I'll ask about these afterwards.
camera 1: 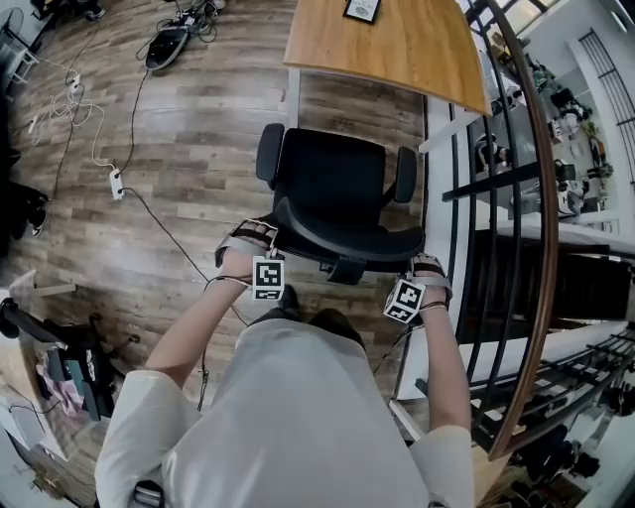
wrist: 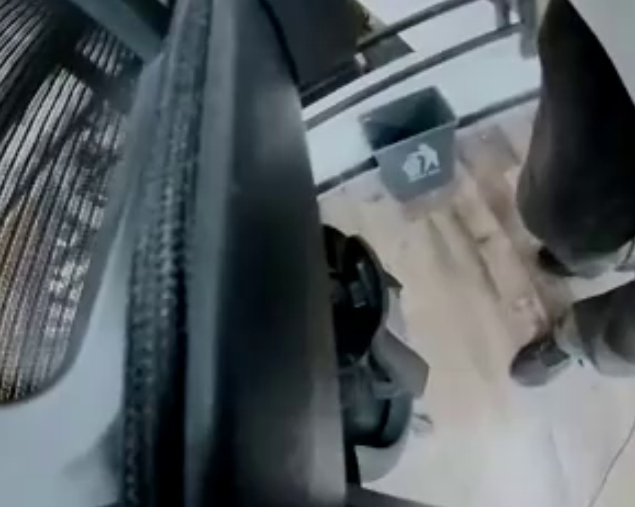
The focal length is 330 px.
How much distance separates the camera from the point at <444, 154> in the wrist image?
About 104 cm.
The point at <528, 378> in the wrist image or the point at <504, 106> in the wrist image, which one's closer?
The point at <528, 378> in the wrist image is nearer.
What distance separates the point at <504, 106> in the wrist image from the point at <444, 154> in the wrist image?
About 44 cm, straight-line.
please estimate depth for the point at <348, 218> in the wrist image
Depth: 128 cm.
